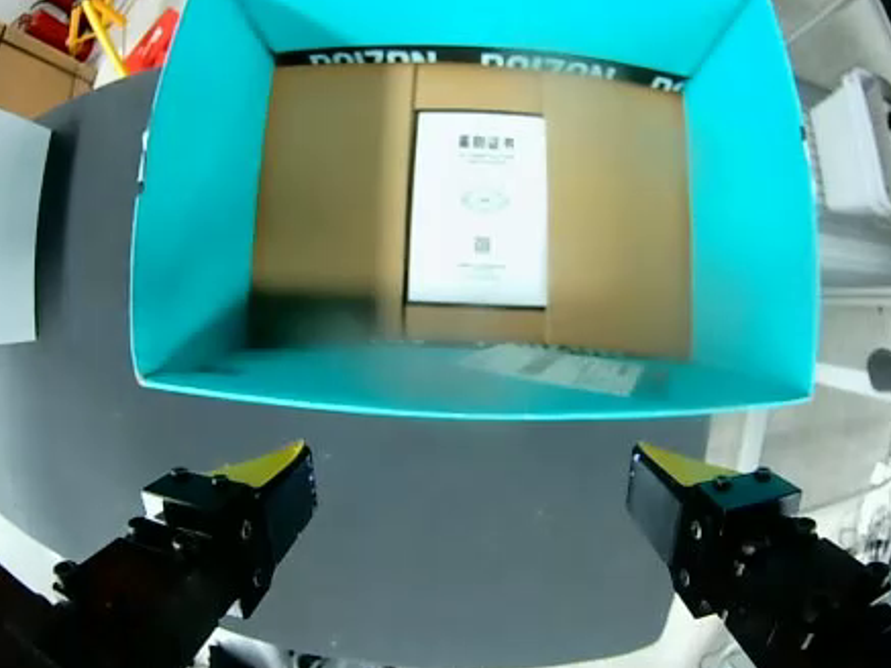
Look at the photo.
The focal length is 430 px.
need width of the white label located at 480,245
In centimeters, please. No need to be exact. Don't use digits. Eleven centimetres.
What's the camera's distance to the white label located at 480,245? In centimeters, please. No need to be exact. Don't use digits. Thirty-five centimetres.
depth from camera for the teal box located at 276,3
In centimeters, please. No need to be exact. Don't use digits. Twenty-five centimetres.
